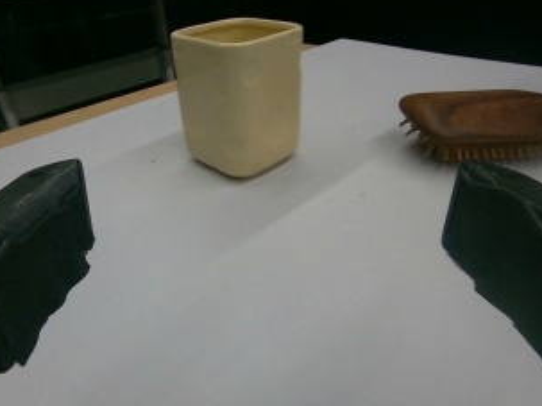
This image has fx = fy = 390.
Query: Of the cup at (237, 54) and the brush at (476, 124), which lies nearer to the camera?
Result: cup
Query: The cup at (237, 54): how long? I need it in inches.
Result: 5.4
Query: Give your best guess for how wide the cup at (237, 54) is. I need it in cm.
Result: 9.6
